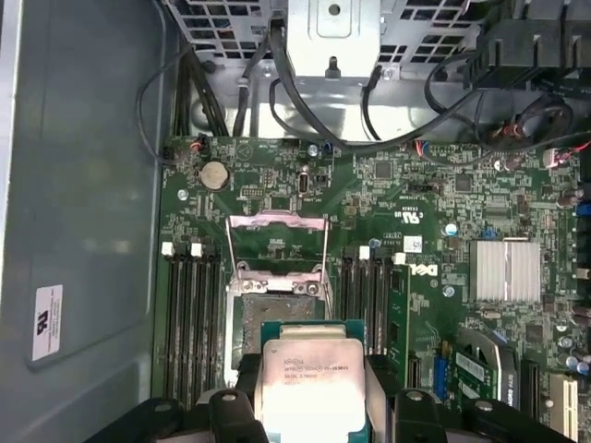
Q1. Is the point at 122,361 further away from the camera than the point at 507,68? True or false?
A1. true

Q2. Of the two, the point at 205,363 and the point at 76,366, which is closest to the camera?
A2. It's the point at 76,366.

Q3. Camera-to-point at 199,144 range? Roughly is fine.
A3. Close to 253 mm.

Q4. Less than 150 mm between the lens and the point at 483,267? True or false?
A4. false

